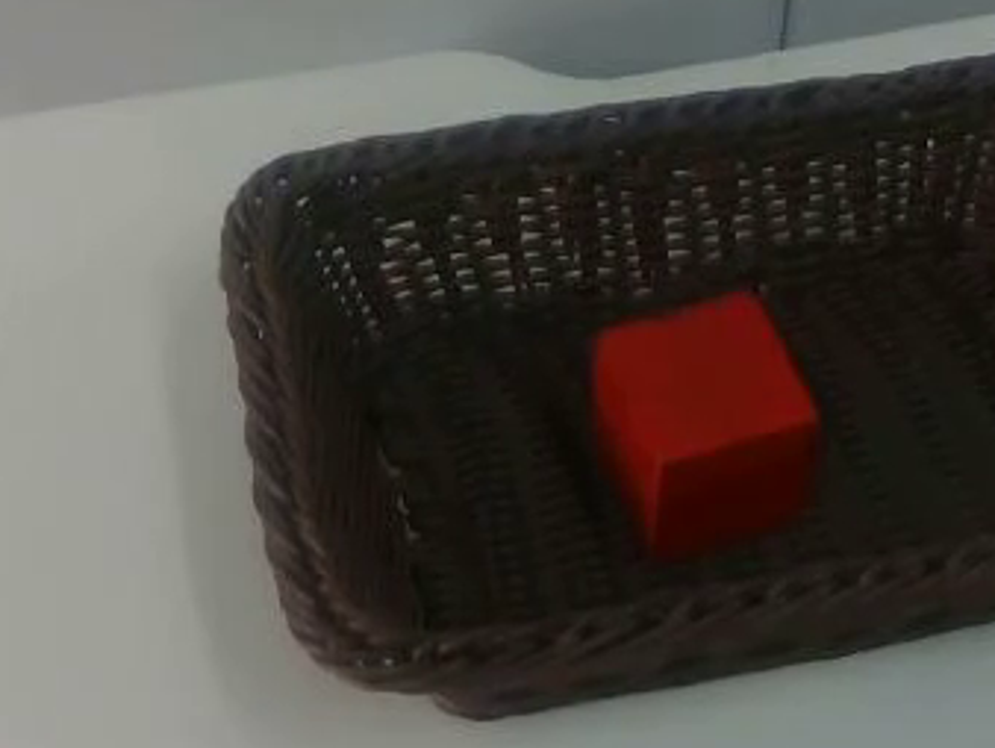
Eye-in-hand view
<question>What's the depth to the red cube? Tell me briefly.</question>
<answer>The red cube sits about 493 mm away.</answer>
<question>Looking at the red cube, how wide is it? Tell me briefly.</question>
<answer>62 mm or so.</answer>
